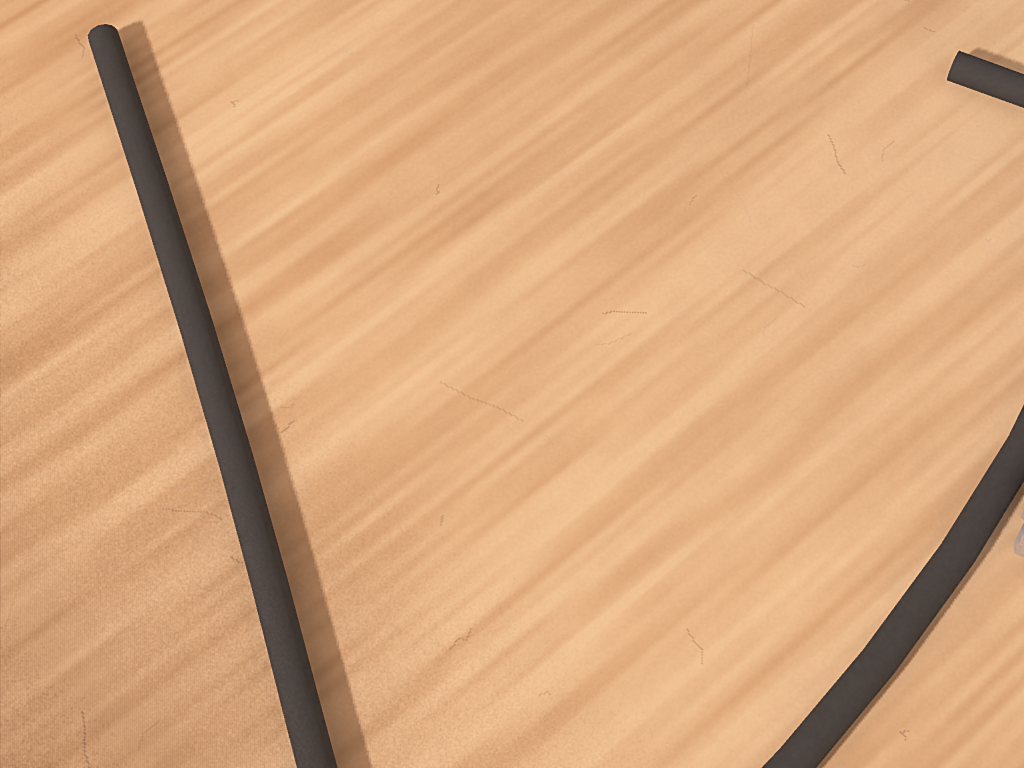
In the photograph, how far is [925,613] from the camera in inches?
12.30

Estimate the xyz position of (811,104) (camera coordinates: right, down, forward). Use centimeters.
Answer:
(6.3, -5.9, 37.9)

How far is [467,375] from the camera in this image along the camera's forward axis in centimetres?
34.6

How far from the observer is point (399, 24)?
392 millimetres

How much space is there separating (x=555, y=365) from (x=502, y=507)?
0.03m

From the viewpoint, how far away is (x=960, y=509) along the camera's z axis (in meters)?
0.33

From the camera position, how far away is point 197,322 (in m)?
0.34

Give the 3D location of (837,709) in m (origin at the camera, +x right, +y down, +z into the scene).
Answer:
(0.055, 0.055, 0.303)

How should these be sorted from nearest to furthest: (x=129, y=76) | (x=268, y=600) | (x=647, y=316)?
(x=268, y=600), (x=647, y=316), (x=129, y=76)

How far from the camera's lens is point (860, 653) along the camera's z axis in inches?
12.23

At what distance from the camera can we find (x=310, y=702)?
0.30 metres

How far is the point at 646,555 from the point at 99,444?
4.11 inches

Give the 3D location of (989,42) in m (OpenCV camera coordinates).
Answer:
(0.103, -0.073, 0.387)

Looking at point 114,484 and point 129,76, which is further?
point 129,76

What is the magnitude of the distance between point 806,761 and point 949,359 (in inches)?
3.53

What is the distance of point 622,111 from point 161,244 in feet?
0.33

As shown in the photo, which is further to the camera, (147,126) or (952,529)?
(147,126)

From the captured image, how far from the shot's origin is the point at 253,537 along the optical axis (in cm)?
32.1

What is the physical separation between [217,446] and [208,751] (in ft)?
0.19

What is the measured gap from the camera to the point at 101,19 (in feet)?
1.29

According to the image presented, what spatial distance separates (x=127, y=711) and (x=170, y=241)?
0.10 metres

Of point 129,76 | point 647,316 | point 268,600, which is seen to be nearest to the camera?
point 268,600
